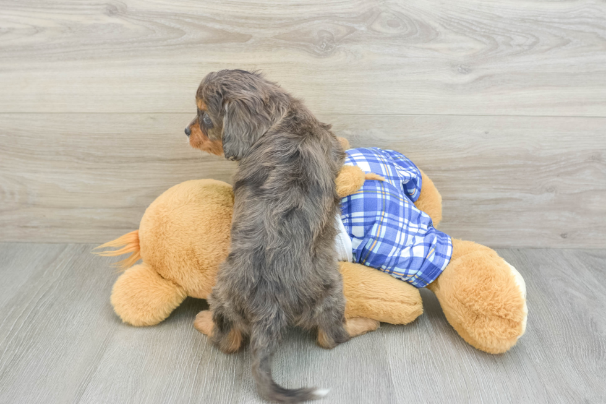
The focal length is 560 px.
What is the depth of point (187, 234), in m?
0.601
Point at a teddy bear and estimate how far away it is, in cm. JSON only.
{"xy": [368, 291], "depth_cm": 58.6}
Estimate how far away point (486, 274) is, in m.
0.567
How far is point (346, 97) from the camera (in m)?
0.679
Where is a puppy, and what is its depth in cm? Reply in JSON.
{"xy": [274, 223], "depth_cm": 51.7}
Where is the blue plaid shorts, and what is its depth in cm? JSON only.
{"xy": [392, 220], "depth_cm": 58.3}
